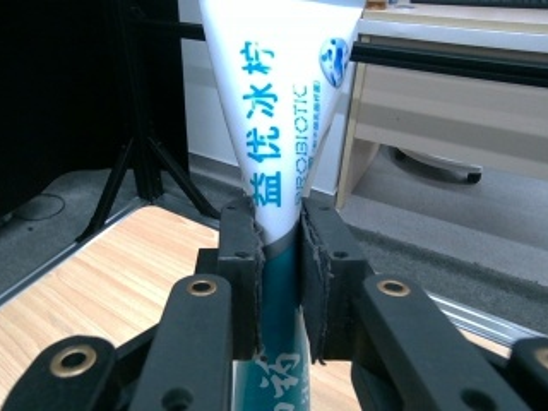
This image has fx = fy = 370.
Locate a toothpaste tube and estimate the distance from the camera (centimetres). Answer "skip" if you can't see it.
(278, 95), 8.9 cm
In this image, is the spot at pixel (276, 257) over 20 cm away from the camera? Answer yes or no.
No
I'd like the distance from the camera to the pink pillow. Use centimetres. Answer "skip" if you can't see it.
skip
